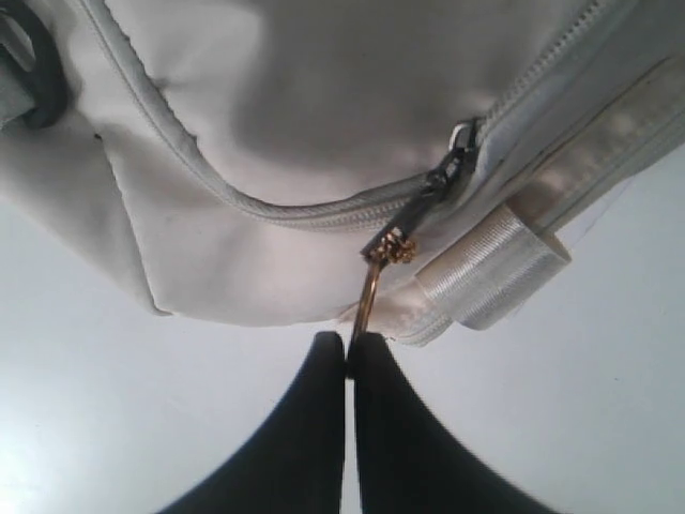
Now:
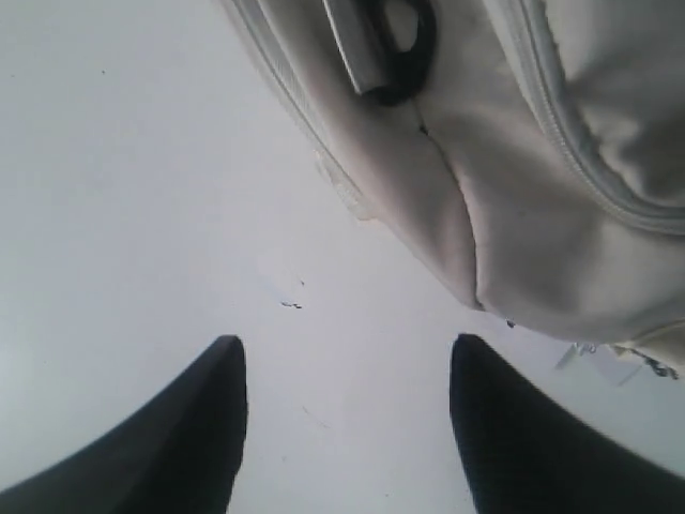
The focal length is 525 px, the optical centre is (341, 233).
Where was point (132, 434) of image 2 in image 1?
on the gripper
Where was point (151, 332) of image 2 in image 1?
[125, 371]
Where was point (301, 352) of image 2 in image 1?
[261, 349]
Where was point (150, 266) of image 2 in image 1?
[100, 312]
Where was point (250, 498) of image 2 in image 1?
hidden
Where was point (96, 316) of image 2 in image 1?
[73, 371]
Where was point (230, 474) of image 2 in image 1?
on the gripper
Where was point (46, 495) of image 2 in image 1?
on the gripper
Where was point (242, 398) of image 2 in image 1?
on the gripper
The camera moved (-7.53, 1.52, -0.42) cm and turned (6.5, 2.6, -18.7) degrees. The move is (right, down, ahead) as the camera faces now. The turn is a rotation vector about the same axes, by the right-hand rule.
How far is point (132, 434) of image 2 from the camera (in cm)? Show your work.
Same point in image 1: it moves with the camera, so can't triangulate
Depth ≈ 7.8 cm
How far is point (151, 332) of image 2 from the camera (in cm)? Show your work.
Same point in image 1: (125, 371)
Lens distortion: small
Without the rotation = (125, 371) rotated by (-6.5, -2.6, 18.7) degrees = (45, 354)
Disparity in x = 45 - 151 = -106 px
Pixels from centre = 45 - 341 = -296 px
Depth = (focal length · move right - pixels from centre · move ahead) / disparity = (525 · (-7.53) - (-296) · (-0.42)) / (-106) = (-3953.25 - 124.32) / (-106) = -4077.57 / (-106) = 38.5 cm
